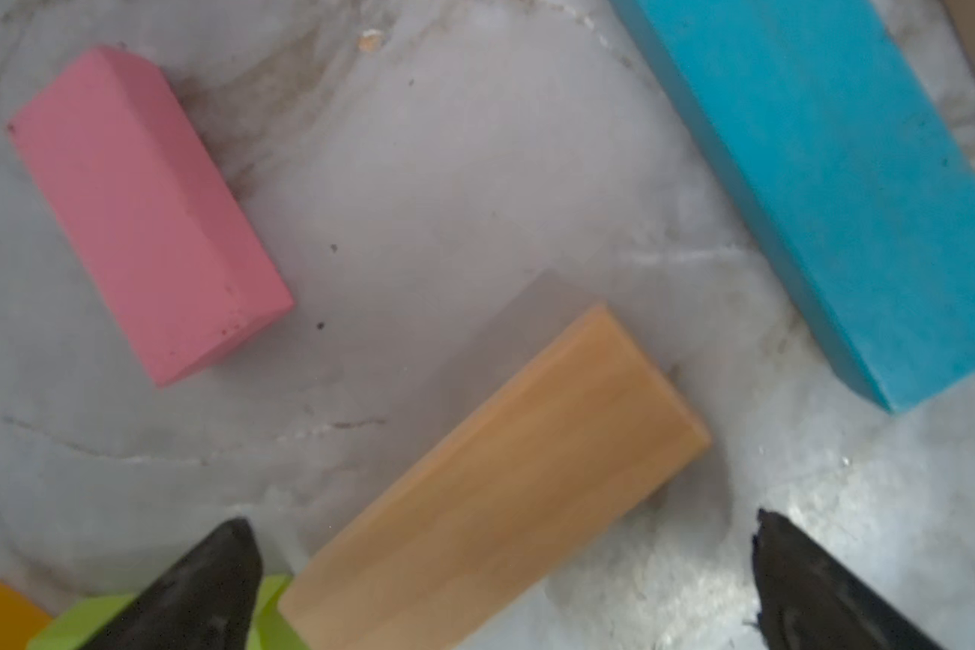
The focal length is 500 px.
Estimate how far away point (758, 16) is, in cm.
8.1
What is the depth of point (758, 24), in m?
0.08
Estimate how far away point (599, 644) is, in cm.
10.9
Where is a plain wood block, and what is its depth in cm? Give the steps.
Position in the image: (584, 433)
Edges: (434, 449), (542, 577)
Size in the image = sqrt((542 - 434)^2 + (577 - 449)^2) = 167 px
Actual size: about 3.0 cm
Distance = focal length * actual size / size in the image = 500 * 3.0 / 167 = 9.0 cm
